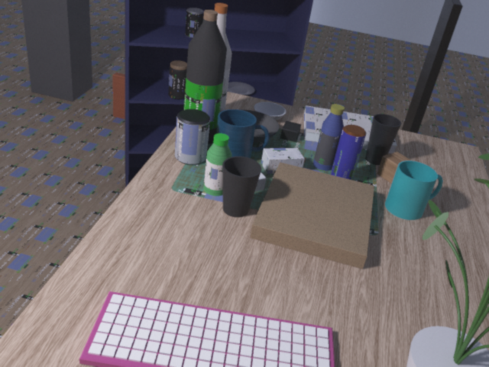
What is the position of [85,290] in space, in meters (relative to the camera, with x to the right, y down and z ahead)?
(-0.256, 0.171, 0.818)

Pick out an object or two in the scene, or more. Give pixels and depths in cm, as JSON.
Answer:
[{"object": "bowl", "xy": [270, 109], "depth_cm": 145.0}, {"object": "mug", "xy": [240, 134], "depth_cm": 114.8}]

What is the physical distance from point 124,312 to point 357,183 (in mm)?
596

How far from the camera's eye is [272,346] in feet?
2.47

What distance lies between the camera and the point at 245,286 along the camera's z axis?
0.87m

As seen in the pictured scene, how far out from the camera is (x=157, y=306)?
0.79 metres

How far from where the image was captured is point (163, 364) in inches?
27.67

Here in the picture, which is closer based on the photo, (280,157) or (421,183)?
(421,183)

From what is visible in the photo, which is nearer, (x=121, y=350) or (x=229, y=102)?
(x=121, y=350)

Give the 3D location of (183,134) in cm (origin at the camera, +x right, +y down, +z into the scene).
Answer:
(-13.4, -10.9, 112.8)

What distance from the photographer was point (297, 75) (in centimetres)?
227.2

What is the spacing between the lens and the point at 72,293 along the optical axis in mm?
810

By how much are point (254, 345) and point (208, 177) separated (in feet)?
1.34

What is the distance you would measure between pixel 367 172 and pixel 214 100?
412 mm

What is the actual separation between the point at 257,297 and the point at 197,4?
1.73 metres

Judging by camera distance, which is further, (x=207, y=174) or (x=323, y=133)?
(x=323, y=133)

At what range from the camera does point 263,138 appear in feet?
4.12

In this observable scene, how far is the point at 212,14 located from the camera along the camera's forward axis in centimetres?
111.0
